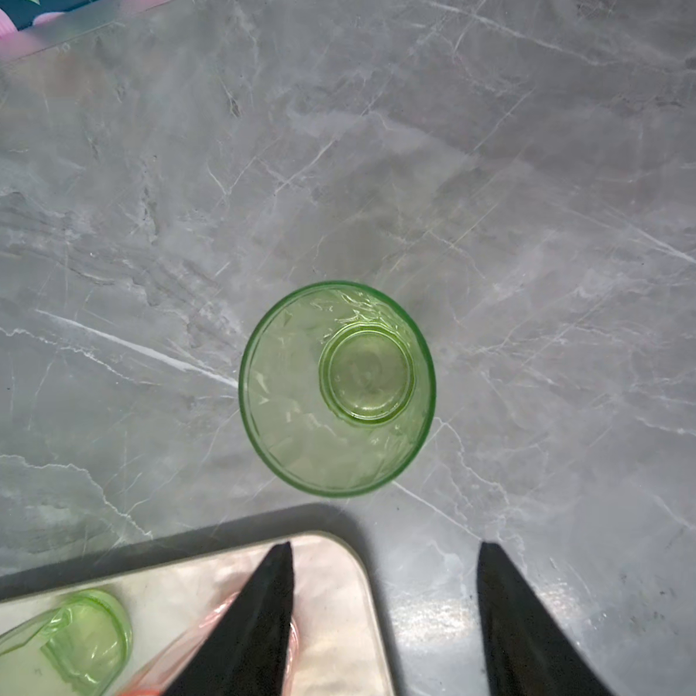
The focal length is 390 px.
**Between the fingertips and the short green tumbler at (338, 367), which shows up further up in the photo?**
the short green tumbler at (338, 367)

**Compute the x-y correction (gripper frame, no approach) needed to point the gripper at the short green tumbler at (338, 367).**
left 1.0 in, down 1.6 in

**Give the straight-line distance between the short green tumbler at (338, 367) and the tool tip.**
6.5 in

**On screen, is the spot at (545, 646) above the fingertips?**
no

